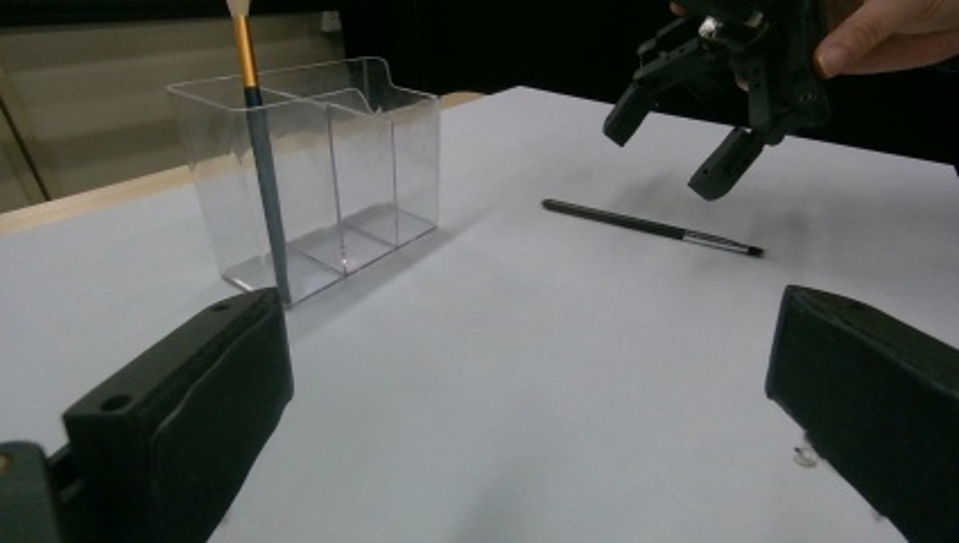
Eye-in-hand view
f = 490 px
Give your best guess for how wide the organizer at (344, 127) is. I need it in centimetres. 13.0cm
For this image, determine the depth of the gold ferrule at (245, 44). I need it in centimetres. 24.1cm
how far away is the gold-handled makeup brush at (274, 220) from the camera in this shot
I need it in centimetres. 22.4cm
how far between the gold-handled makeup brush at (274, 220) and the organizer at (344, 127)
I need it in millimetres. 56mm
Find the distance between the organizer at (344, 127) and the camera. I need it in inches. 9.3in
